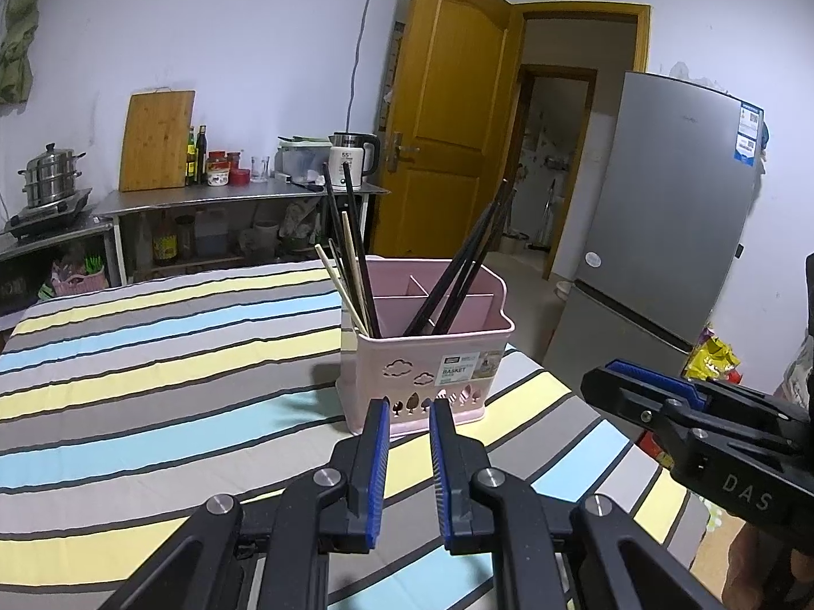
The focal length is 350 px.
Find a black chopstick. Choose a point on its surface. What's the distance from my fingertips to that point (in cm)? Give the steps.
Where the fingertips would meet: pixel (411, 409), depth ≈ 13.1 cm
Black chopstick: pixel (497, 211), depth ≈ 26.5 cm
Ahead = object depth − fingertip depth = 26.5 − 13.1 = 13.4 cm
Right of the fingertips ≈ 6.8 cm
Down from the fingertips ≈ -11.9 cm
Straight-line distance = √(ahead² + right² + down²) = √(13.4² + 6.8² + (-11.9)²) = 19.2 cm
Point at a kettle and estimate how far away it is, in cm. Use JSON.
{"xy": [348, 147], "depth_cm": 126.3}
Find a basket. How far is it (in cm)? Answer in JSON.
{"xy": [409, 371], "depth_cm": 29.3}
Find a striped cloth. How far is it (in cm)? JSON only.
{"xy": [129, 404], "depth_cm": 27.0}
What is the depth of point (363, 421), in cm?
30.8
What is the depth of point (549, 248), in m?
3.762
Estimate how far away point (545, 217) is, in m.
3.780
